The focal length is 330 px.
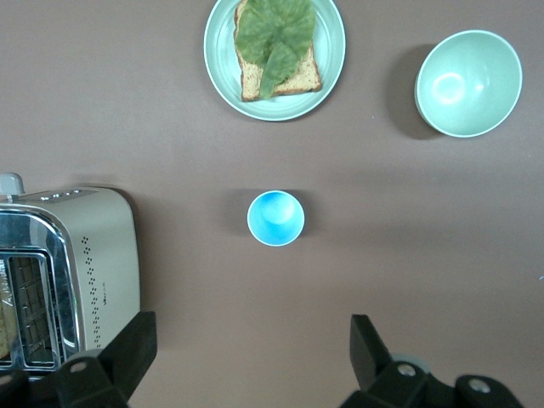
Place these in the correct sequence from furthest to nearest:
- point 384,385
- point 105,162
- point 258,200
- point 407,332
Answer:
point 407,332 > point 105,162 > point 258,200 > point 384,385

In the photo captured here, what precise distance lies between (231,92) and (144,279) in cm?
34.0

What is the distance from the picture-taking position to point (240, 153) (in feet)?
1.682

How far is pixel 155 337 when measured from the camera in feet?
0.492

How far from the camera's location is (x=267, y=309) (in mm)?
560

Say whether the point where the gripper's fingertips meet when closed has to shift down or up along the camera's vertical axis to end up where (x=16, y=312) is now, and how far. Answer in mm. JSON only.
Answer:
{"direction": "down", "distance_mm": 62}

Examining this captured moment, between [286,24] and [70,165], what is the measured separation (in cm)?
39.6

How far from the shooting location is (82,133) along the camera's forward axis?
51.5 cm

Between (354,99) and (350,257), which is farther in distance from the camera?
(350,257)

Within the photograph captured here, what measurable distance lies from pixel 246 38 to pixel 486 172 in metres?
0.409

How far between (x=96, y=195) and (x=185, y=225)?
0.454 ft

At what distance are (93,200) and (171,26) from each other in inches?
10.85

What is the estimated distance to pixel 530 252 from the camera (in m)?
0.522

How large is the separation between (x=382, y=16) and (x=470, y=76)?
0.498ft

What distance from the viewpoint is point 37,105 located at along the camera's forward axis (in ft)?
1.671

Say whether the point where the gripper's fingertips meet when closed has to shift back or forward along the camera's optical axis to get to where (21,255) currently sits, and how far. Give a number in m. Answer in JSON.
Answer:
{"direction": "forward", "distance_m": 0.199}

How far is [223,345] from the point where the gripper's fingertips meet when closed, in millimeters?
457

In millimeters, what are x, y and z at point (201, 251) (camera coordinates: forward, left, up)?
(545, 122, -72)

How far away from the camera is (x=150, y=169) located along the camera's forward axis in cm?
52.3

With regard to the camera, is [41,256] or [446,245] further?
[446,245]

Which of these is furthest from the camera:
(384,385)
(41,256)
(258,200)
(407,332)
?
(407,332)

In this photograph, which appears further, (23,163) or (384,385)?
(23,163)

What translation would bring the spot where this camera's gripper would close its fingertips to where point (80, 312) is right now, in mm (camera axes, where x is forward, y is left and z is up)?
(220, 219, -61)

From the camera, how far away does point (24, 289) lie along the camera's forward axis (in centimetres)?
38.7

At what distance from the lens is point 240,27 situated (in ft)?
1.480

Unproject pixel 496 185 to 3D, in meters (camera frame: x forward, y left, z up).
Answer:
(0.504, -0.343, 0.034)

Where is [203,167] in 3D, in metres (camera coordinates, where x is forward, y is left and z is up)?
(0.519, 0.112, 0.063)
